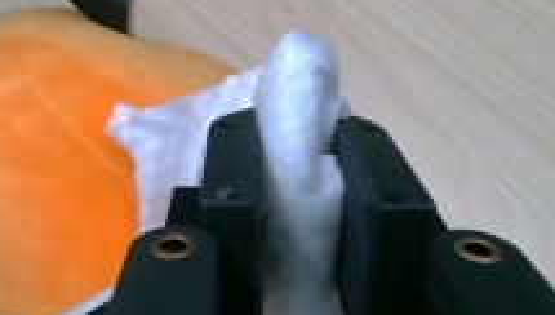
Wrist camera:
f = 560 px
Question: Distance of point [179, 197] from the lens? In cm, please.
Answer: I'd say 8.3 cm.

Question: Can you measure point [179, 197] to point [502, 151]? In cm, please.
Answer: Looks like 19.1 cm.

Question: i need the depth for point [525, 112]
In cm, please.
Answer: Depth: 25.3 cm.

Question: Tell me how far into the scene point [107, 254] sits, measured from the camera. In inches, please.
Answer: Close to 4.0 in.

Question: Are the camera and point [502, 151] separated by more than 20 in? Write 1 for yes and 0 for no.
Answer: 0

